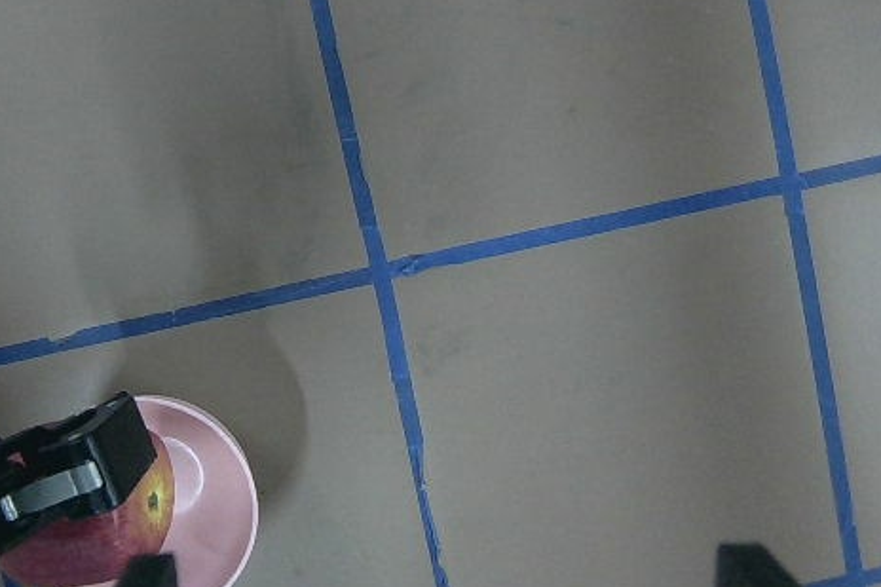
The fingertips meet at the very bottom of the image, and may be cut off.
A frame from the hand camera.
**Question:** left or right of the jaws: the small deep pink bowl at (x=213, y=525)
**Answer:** left

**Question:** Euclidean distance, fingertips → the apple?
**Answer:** 24.4 centimeters

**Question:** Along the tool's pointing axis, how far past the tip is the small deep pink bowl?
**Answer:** 31.9 centimeters

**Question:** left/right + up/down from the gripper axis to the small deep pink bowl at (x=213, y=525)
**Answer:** left by 10.5 centimeters, down by 12.9 centimeters

